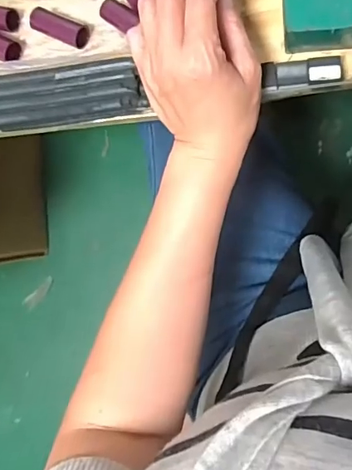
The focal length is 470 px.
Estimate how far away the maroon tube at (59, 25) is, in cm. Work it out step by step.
Edge pixels: (30, 14), (88, 40)
Real size ≈ 5.5 cm
Apparent size = √((88 - 30)² + (40 - 14)²) = 64 px
Distance from the camera = focal length · real size / apparent size = 470 · 5.5 / 64 = 40.4 cm
